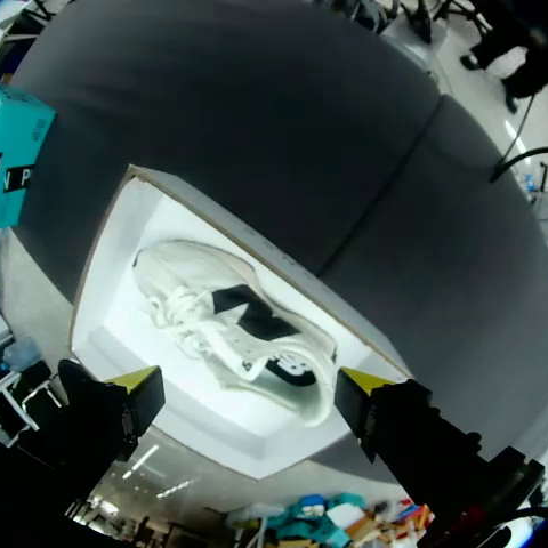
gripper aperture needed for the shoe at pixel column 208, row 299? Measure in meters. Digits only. 0.099
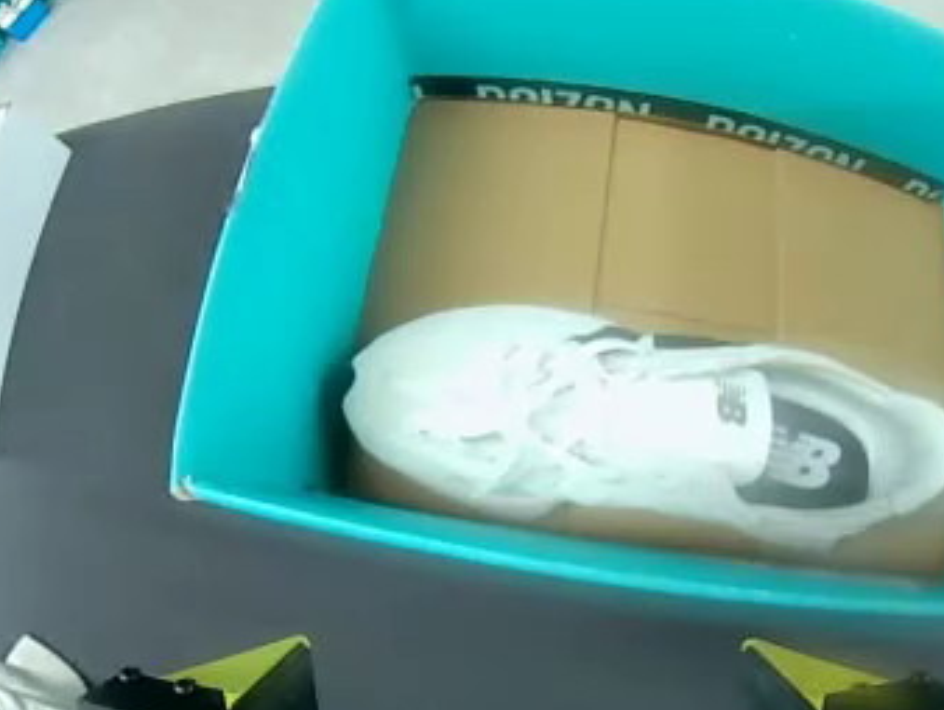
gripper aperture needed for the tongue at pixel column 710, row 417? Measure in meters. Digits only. 0.036
